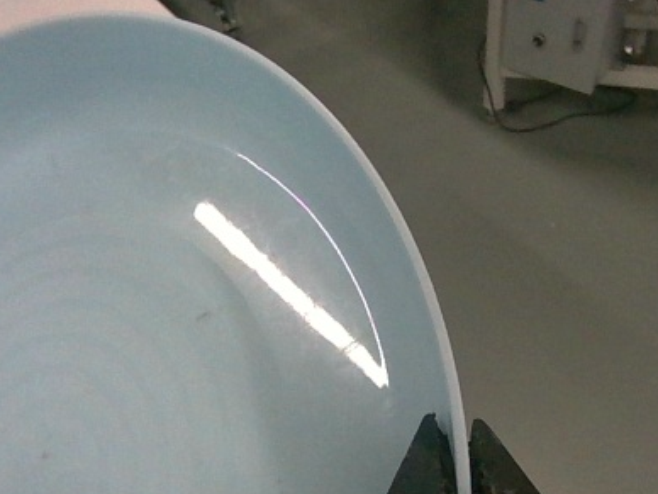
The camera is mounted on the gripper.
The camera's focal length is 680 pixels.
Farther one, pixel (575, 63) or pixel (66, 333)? pixel (575, 63)
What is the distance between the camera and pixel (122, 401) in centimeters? roughly 13.2 centimeters
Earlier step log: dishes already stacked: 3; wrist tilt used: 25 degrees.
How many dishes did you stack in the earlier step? 3 dishes
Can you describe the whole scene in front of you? A glossy, pale blue round dish fills much of the view, with a bright strip of light reflected on it. Dark gripper tips are at its rim on the lower right. Behind it is a plain grey floor, with a whitish cabinet or cart and a dark cable near the top right.
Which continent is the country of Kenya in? Kenya is in Africa.
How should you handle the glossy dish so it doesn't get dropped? Grip firmly and move slowly
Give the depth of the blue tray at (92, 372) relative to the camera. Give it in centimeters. roughly 13.7 centimeters
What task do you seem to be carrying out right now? Holding a dish by its rim
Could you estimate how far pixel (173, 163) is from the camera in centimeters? roughly 13.9 centimeters
